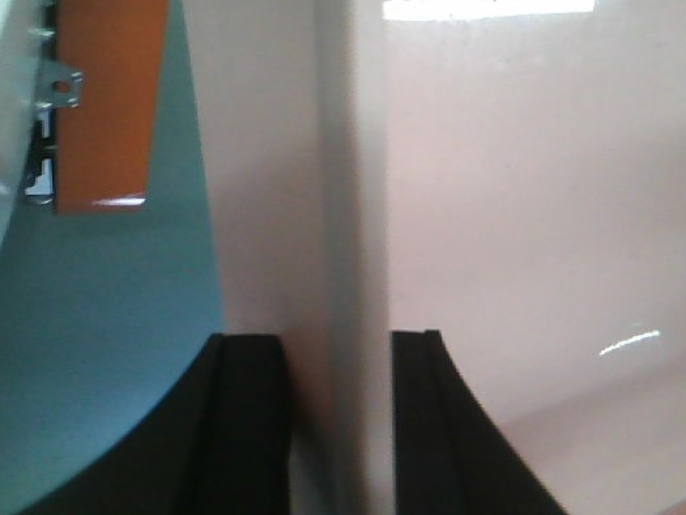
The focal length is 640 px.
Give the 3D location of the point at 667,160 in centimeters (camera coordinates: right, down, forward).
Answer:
(12.0, -3.6, 24.4)

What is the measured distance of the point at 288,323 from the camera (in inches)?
4.43

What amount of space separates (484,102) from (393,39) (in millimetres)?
38

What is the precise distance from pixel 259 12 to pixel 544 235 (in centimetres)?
14.2

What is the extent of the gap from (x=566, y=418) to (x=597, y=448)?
24 millimetres

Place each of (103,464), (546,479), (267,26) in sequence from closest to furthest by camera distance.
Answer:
1. (103,464)
2. (267,26)
3. (546,479)

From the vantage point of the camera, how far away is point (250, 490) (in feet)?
0.257

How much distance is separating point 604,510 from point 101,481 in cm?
24.7

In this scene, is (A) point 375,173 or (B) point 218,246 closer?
(A) point 375,173

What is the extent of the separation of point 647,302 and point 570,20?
11.1 centimetres

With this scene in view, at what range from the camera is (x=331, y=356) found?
9.6cm

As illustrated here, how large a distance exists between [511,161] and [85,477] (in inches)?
6.60

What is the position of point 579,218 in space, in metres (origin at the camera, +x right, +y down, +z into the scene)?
(0.082, -0.014, 0.228)

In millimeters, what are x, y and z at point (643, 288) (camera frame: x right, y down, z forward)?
(113, 11, 249)

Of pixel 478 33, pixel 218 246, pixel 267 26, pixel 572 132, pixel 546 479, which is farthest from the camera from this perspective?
pixel 546 479

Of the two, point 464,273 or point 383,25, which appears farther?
point 464,273

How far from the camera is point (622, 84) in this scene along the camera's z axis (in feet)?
0.742

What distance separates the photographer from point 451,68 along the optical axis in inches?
7.48

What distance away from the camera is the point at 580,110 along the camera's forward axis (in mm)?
219

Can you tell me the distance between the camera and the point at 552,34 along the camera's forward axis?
205 mm

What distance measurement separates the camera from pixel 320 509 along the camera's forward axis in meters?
0.111

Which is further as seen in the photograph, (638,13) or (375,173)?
(638,13)

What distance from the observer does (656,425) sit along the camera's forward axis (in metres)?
0.268
